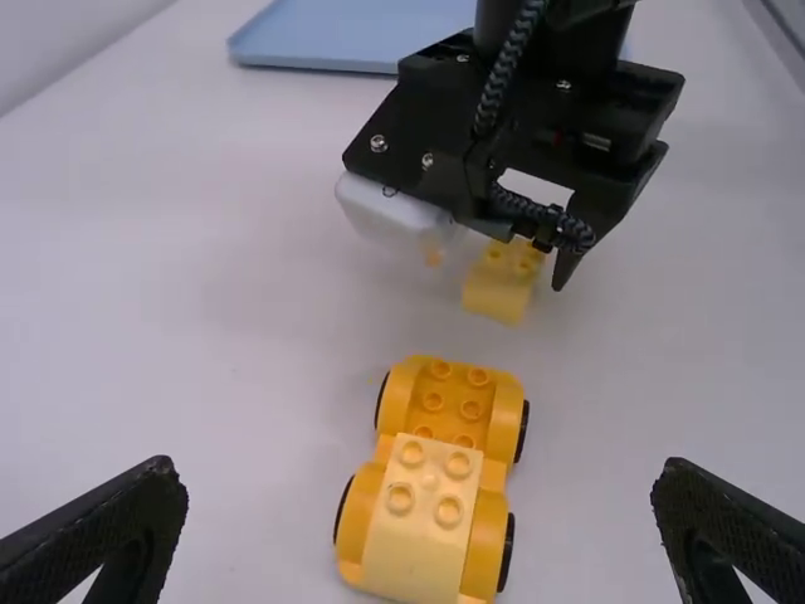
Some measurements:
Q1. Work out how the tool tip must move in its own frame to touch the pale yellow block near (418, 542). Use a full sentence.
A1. Getting the fingertips onto the pale yellow block near (418, 542) requires moving 0.001m to the right, 0.061m down and 0.035m forward.

